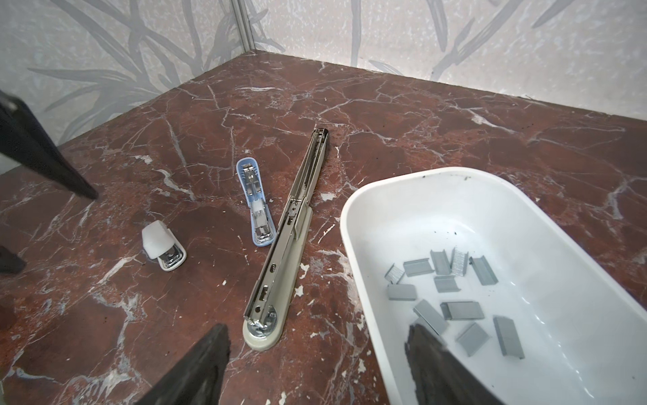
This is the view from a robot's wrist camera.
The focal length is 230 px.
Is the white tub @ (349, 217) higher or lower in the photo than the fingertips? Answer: Higher.
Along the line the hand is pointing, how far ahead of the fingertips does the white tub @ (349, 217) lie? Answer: Approx. 12.0 cm.
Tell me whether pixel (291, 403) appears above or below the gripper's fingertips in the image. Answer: Below.
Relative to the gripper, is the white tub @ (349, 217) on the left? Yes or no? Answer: No.
